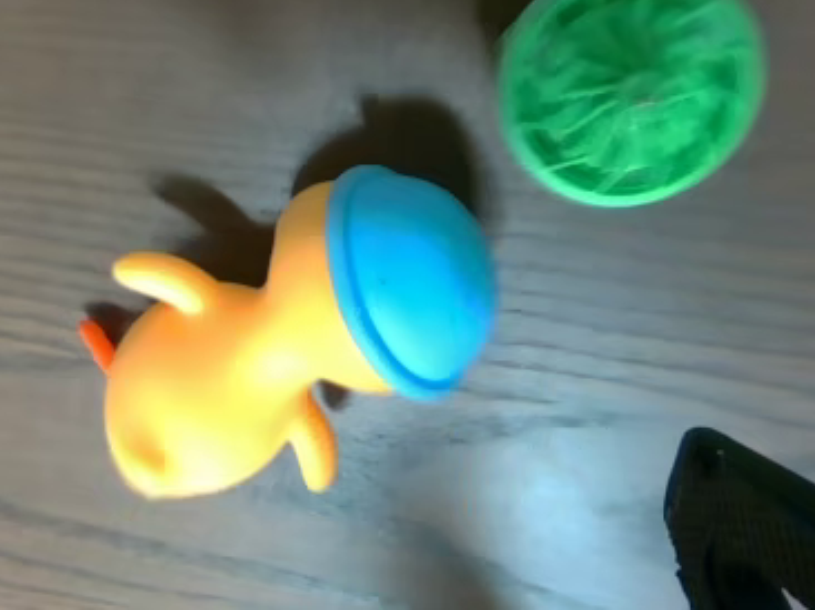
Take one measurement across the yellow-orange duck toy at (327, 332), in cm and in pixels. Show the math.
Actual span ≈ 9.8 cm
Edges: (104, 419), (493, 269)
Span in pixels = sqrt((493 - 104)^2 + (419 - 269)^2) = 417 px
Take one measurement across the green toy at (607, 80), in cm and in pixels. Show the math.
Actual span ≈ 5.1 cm
Edges: (502, 80), (762, 80)
Span in pixels = 762 - 502 = 260 px
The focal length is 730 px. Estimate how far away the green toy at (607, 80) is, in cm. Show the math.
Distance from the camera = focal length * actual span / span in pixels = 730 * 5.1 / 260 = 14.3 cm
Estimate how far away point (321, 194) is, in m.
0.169
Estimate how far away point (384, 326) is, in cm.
14.6
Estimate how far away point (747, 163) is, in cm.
17.2
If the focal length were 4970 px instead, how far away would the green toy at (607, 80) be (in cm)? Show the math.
Distance from the camera = focal length * actual span / span in pixels = 4970 * 5.1 / 260 = 97.5 cm
